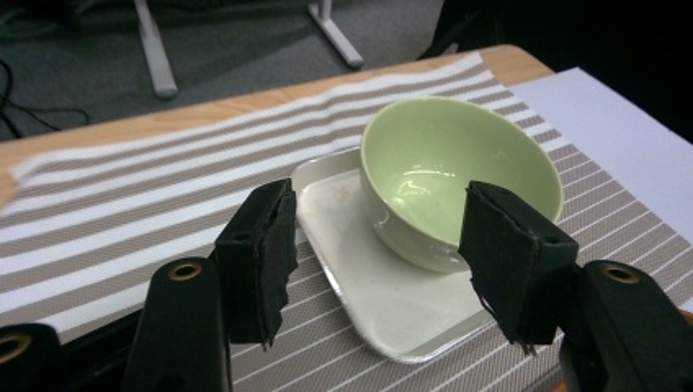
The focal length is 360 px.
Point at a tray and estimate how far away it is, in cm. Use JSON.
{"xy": [414, 311], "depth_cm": 21.8}
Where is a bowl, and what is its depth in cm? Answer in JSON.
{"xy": [438, 142], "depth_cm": 25.7}
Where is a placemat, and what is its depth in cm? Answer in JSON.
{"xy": [123, 208], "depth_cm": 23.6}
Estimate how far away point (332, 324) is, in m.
0.21
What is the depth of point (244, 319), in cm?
7.5
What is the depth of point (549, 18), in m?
1.10
